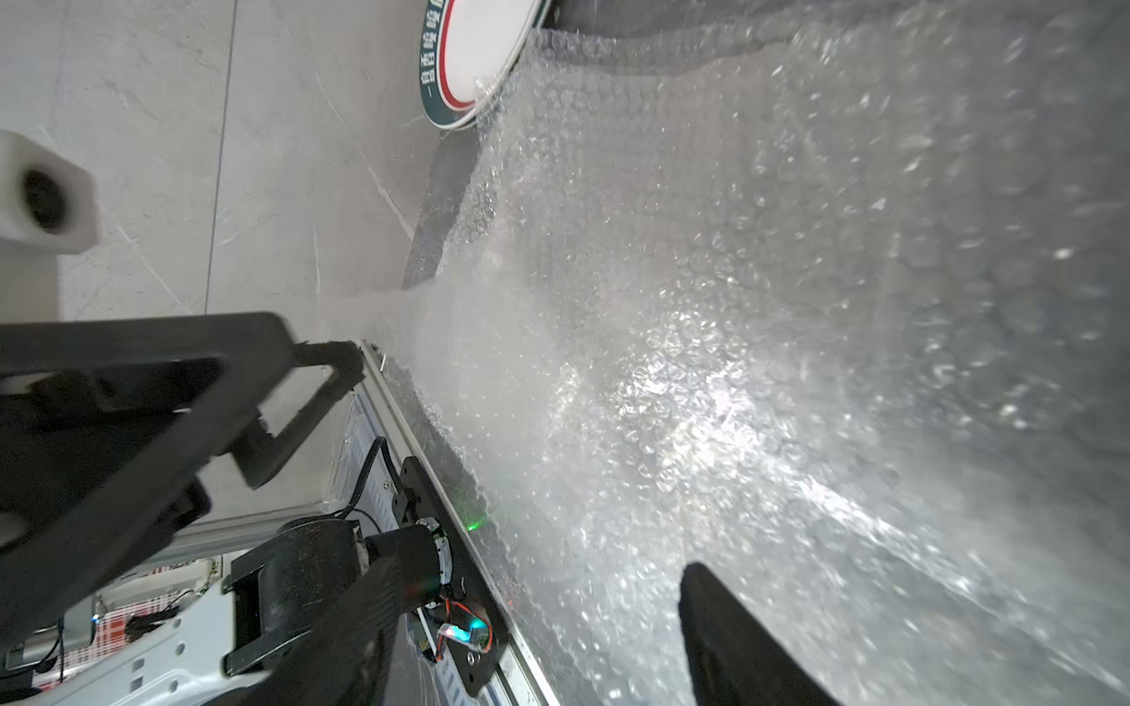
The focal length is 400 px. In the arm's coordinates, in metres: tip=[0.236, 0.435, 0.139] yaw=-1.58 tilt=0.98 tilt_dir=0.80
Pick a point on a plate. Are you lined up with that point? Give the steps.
Plate: at (472, 35)
Going straight down, the gripper lands at: (749, 506)
Error right in the image ~ -0.203 m
Error up in the image ~ 0.350 m
Image right, in the arm's axes = (cos(yaw), sin(yaw)) = (cos(-1.58), sin(-1.58)) = (-0.009, -1.000)
Image up, in the arm's axes = (-sin(yaw), cos(yaw)) = (1.000, -0.009)
Move = error right * image right + error up * image up = -0.203 * (-0.009, -1.000) + 0.350 * (1.000, -0.009) = (0.352, 0.200) m
Goal = tip + move = (0.236, 0.435) + (0.352, 0.200) = (0.588, 0.635) m
Distance to move = sqrt(0.352**2 + 0.200**2) = 0.405 m
Lined up (within 0.02 m)? 0.405 >= 0.02, so no
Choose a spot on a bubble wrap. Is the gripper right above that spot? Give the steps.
Bubble wrap: at (759, 342)
Going straight down, the gripper lands at: (749, 506)
Error right in the image ~ 0.010 m
Error up in the image ~ 0.068 m
Image right, in the arm's axes = (cos(yaw), sin(yaw)) = (cos(-1.58), sin(-1.58)) = (-0.009, -1.000)
Image up, in the arm's axes = (-sin(yaw), cos(yaw)) = (1.000, -0.009)
Move = error right * image right + error up * image up = 0.010 * (-0.009, -1.000) + 0.068 * (1.000, -0.009) = (0.068, -0.011) m
Goal = tip + move = (0.236, 0.435) + (0.068, -0.011) = (0.304, 0.424) m
Distance to move = sqrt(0.068**2 + (-0.011)**2) = 0.069 m
Lined up (within 0.02 m)? 0.069 >= 0.02, so no
